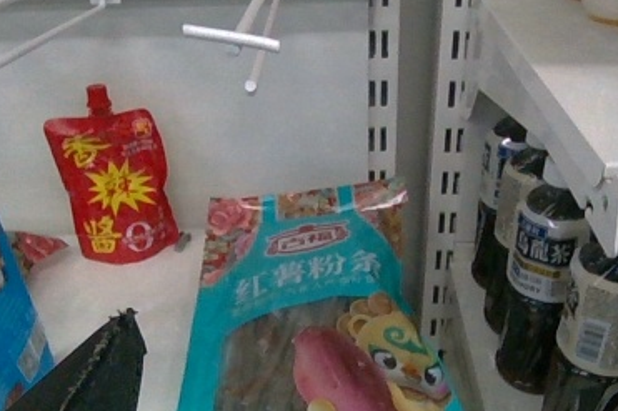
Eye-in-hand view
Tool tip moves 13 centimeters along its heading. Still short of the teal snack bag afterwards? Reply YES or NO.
YES

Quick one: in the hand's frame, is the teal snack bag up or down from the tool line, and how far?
Down by 26.7 centimeters

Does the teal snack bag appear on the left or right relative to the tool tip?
Left

